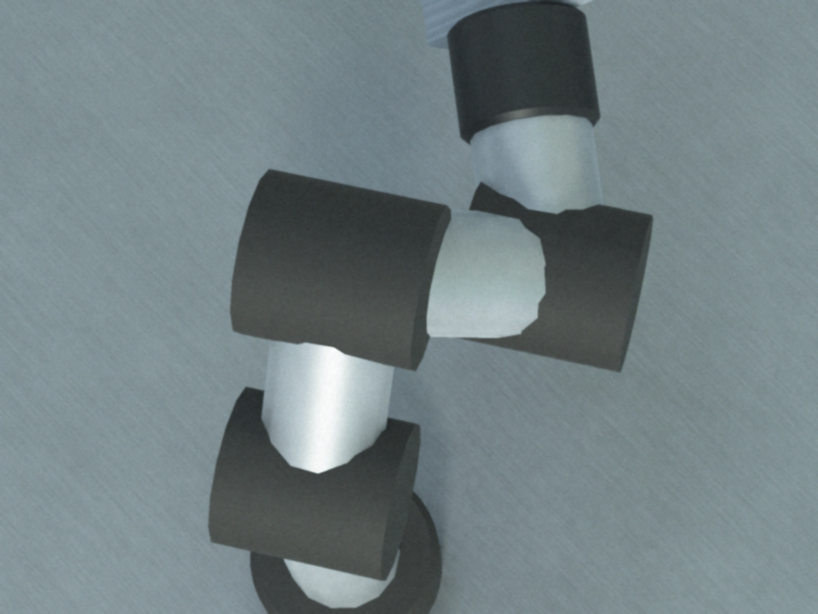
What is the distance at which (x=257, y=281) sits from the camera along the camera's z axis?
1109 millimetres

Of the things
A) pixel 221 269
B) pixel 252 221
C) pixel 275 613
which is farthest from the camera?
pixel 221 269

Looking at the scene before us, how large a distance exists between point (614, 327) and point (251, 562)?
27.3cm

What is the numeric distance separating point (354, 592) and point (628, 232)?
0.248 meters

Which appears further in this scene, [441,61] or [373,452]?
[441,61]

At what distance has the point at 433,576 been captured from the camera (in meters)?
1.324

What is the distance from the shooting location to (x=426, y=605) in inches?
52.24

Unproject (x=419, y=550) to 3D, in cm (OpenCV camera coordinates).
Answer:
(0.6, 12.6, 132.6)

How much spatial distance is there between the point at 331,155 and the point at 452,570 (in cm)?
24.7

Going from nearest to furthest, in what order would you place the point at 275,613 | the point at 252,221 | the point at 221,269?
the point at 252,221 < the point at 275,613 < the point at 221,269

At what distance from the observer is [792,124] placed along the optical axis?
1.425 metres

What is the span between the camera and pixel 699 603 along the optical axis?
1343mm

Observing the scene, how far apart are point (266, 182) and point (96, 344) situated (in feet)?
1.040

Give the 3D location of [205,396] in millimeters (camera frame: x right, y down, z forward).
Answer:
(-111, 49, 1397)

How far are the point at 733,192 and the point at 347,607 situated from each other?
1.042 feet

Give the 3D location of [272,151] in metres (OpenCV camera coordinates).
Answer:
(-0.077, -0.087, 1.440)

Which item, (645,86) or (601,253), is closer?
(601,253)

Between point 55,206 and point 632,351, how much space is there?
0.333m

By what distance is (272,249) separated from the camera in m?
1.106

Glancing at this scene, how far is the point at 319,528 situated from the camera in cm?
115.7

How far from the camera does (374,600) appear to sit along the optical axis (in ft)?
4.329

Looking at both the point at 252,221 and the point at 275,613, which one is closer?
the point at 252,221

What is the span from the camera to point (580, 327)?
1.168 meters
